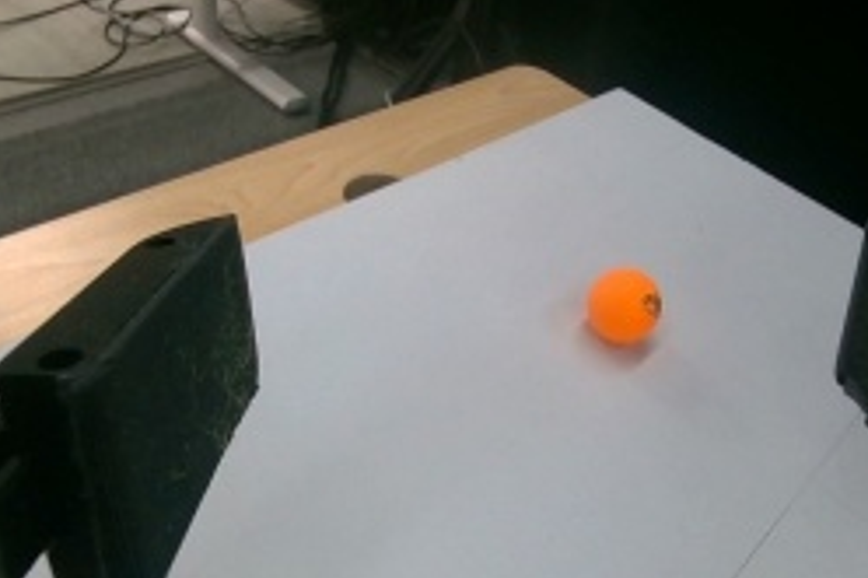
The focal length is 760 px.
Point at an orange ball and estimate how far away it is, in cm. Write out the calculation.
Pixel: (628, 292)
Opposite edges: (624, 267), (624, 345)
Size in pixels = 345 - 267 = 78 px
True size ~ 4.1 cm
Depth = focal length * true size / size in pixels = 760 * 4.1 / 78 = 39.9 cm
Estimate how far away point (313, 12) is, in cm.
215.9
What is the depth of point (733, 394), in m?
0.408
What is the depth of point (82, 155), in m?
1.537
